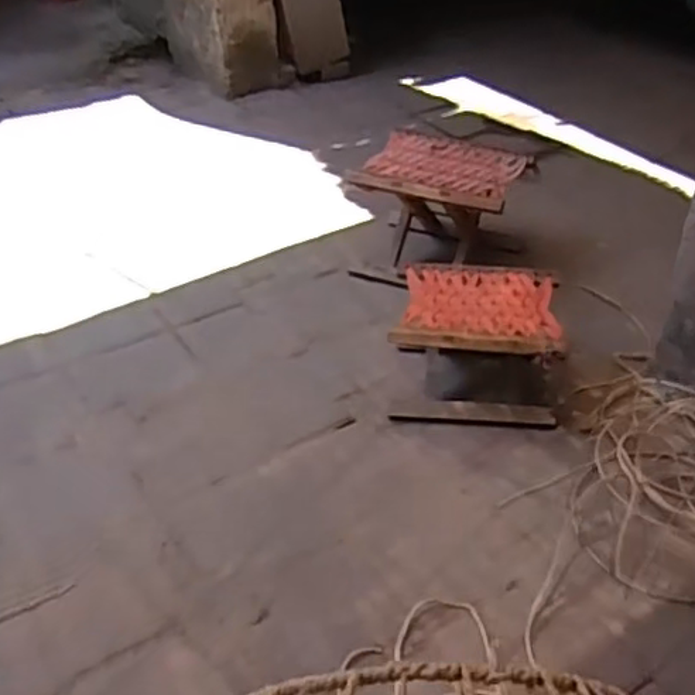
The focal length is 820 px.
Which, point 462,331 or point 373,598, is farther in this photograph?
point 462,331

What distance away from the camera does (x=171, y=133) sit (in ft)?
8.16

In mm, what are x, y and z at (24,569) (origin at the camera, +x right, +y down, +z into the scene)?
(-449, 311, 1189)

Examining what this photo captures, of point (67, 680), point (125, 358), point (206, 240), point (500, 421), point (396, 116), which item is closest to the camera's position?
point (67, 680)

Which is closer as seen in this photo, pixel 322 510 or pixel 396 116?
pixel 322 510

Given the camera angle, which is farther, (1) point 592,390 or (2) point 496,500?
(1) point 592,390

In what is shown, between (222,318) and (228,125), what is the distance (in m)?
1.04

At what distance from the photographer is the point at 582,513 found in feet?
4.10

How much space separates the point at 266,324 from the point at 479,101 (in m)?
1.52

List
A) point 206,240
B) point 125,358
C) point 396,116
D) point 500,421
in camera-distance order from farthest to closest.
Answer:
point 396,116 > point 206,240 > point 125,358 > point 500,421

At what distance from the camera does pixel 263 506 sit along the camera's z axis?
1276 millimetres

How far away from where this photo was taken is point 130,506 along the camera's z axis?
50.13 inches

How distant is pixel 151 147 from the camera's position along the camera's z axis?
2416 millimetres

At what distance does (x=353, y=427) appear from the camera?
142.9cm

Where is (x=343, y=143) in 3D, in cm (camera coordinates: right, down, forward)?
(-0.8, -59.5, 242.6)

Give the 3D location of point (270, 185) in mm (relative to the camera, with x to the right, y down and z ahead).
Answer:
(-198, -421, 2183)

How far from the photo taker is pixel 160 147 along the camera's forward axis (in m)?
2.41

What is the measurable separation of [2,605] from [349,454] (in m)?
0.54

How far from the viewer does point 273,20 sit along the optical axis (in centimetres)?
267.9

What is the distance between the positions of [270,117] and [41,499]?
1646 mm

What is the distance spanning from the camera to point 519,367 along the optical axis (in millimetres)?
1498

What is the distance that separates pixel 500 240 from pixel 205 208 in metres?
0.76

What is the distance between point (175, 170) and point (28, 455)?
1111mm
